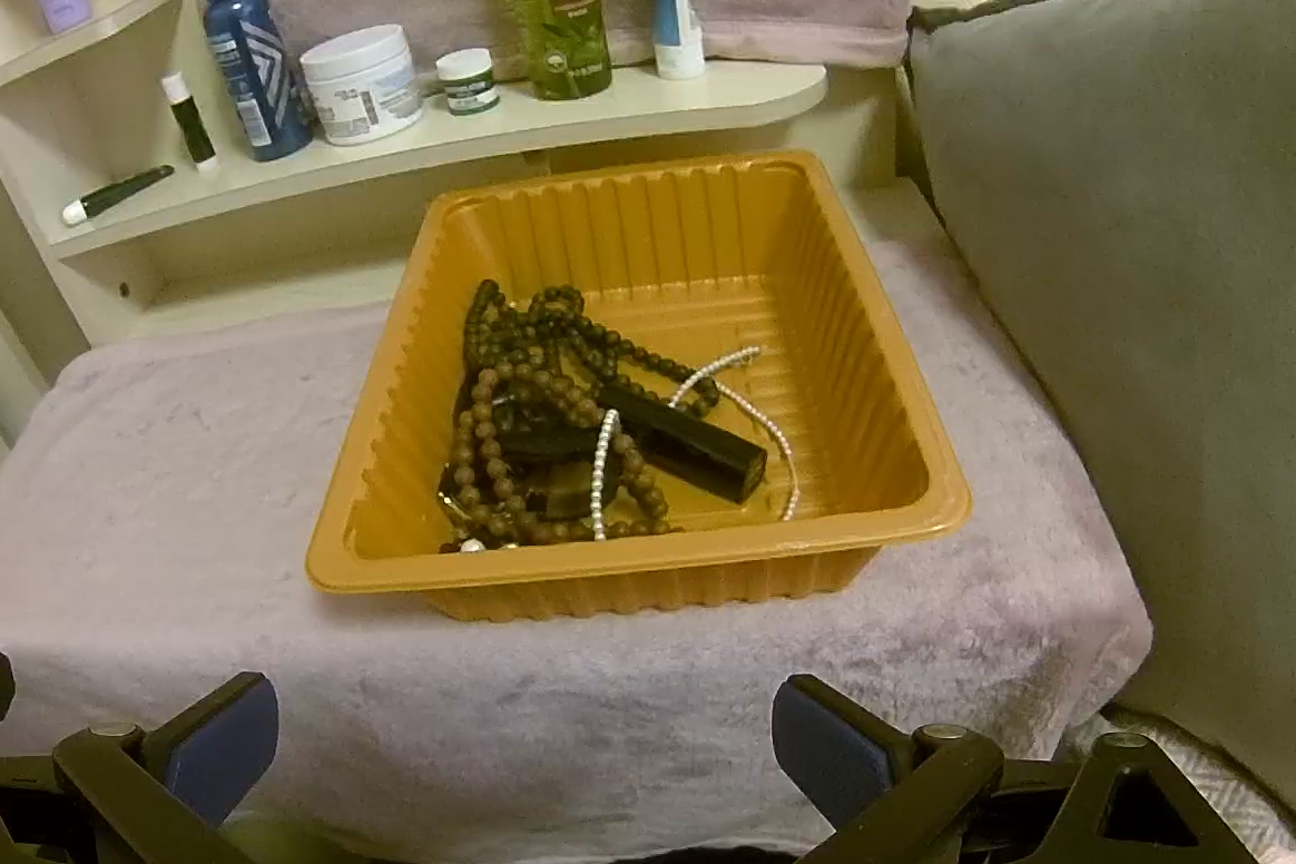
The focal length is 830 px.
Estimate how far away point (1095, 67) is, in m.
0.26
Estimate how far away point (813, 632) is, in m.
0.28
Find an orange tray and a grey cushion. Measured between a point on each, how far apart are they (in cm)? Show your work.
Orange tray: at (723, 254), depth ≈ 43.1 cm
Grey cushion: at (1174, 163), depth ≈ 22.8 cm
Gap in the image plane ≈ 14.1 cm
Depth gap = 43.1 - 22.8 = 20.3 cm
Straight-line distance = √(gap in the image plane² + depth gap²) = √(14.1² + 20.3²) = 24.7 cm
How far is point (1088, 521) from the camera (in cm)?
28.1
